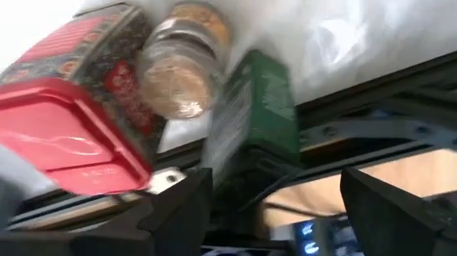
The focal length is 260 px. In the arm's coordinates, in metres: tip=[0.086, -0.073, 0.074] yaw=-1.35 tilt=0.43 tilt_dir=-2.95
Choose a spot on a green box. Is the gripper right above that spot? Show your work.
Green box: pixel (260, 106)
Where the gripper would land: (271, 76)
Offset right in the image ≈ -0.008 m
Offset up in the image ≈ 0.015 m (as if seen from straight overhead; perspective puts the point's pixel below the landing spot)
Image right, in the arm's axes = (cos(yaw), sin(yaw)) = (cos(-1.35), sin(-1.35)) = (0.219, -0.976)
Image up, in the arm's axes = (-sin(yaw), cos(yaw)) = (0.976, 0.219)
Move = offset right × image right + offset up × image up = -0.008 × (0.219, -0.976) + 0.015 × (0.976, 0.219) = (0.013, 0.011) m
New position = tip + move = (0.086, -0.073) + (0.013, 0.011) = (0.099, -0.062) m
Length of the move = √(0.013² + 0.011²) = 0.017 m
Lined up (within 0.02 m)? 0.017 < 0.02, so yes
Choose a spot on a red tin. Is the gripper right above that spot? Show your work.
Red tin: pixel (83, 106)
Where the gripper would land: (271, 76)
Offset right in the image ≈ -0.069 m
Offset up in the image ≈ 0.034 m (as if seen from straight overhead; perspective puts the point's pixel below the landing spot)
Image right, in the arm's axes = (cos(yaw), sin(yaw)) = (cos(-1.35), sin(-1.35)) = (0.219, -0.976)
Image up, in the arm's axes = (-sin(yaw), cos(yaw)) = (0.976, 0.219)
Move = offset right × image right + offset up × image up = -0.069 × (0.219, -0.976) + 0.034 × (0.976, 0.219) = (0.018, 0.075) m
New position = tip + move = (0.086, -0.073) + (0.018, 0.075) = (0.104, 0.002) m
Length of the move = √(0.018² + 0.075²) = 0.077 m
Lined up (within 0.02 m)? 0.077 ≥ 0.02, so no
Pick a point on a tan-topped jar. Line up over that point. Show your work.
Tan-topped jar: pixel (184, 66)
Where the gripper would land: (271, 76)
Offset right in the image ≈ -0.038 m
Offset up in the image ≈ 0.037 m
Image right, in the arm's axes = (cos(yaw), sin(yaw)) = (cos(-1.35), sin(-1.35)) = (0.219, -0.976)
Image up, in the arm's axes = (-sin(yaw), cos(yaw)) = (0.976, 0.219)
Move = offset right × image right + offset up × image up = -0.038 × (0.219, -0.976) + 0.037 × (0.976, 0.219) = (0.028, 0.045) m
New position = tip + move = (0.086, -0.073) + (0.028, 0.045) = (0.114, -0.028) m
Length of the move = √(0.028² + 0.045²) = 0.053 m
Lined up before moving (within 0.02 m)? 0.053 ≥ 0.02, so no
